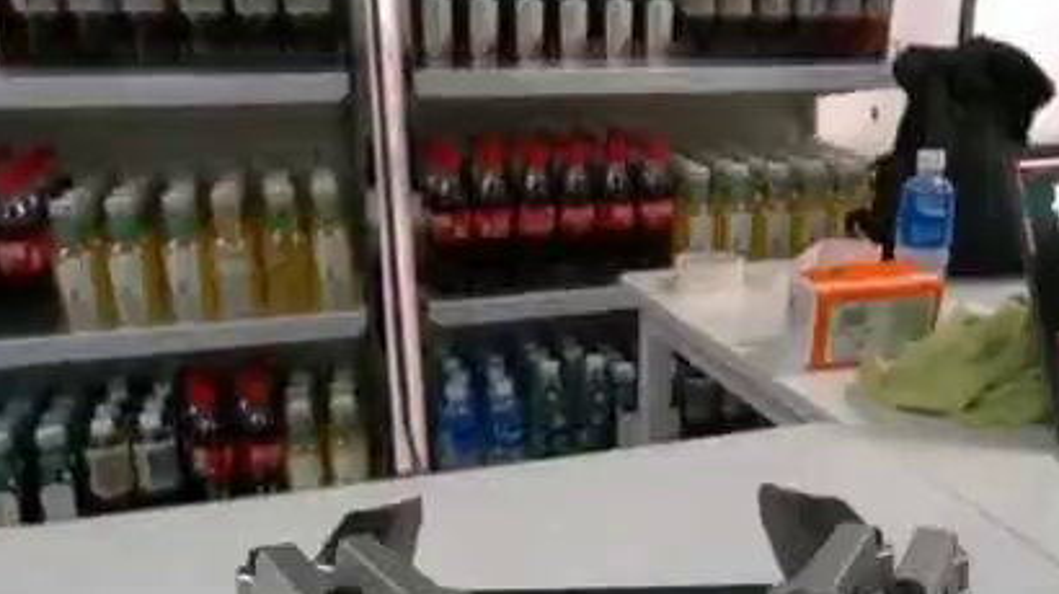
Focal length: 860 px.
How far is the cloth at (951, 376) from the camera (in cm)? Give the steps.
Actual size ≈ 9.3 cm
Opposite edges: (940, 325), (962, 421)
Size in the image = sqrt((962 - 940)^2 + (421 - 325)^2) = 98 px
Distance from the camera = focal length * actual size / size in the image = 860 * 9.3 / 98 = 81.6 cm
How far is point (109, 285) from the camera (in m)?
1.25
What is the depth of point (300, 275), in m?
1.32
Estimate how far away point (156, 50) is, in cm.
122.8
